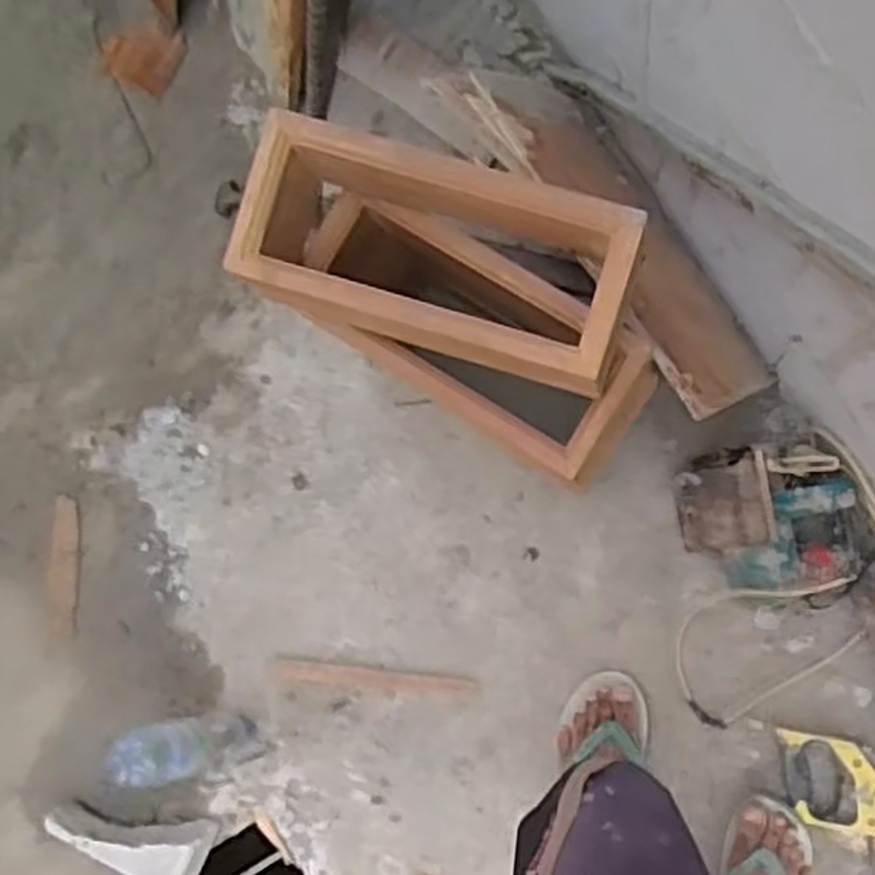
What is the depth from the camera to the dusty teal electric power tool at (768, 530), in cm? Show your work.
Opposite edges: (677, 520), (859, 520)
True span across the line of sight ≈ 21.8 cm
Span in the image = 859 - 677 = 182 px
Focal length ≈ 960 px
Distance = focal length · true span / span in the image = 960 · 21.8 / 182 = 115.0 cm
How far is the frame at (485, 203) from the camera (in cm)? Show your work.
Opposite edges: (243, 195), (626, 307)
True span across the line of sight ≈ 35.8 cm
Span in the image = √((626 - 243)² + (307 - 195)²) = 399 px
Distance = focal length · true span / span in the image = 960 · 35.8 / 399 = 86.1 cm
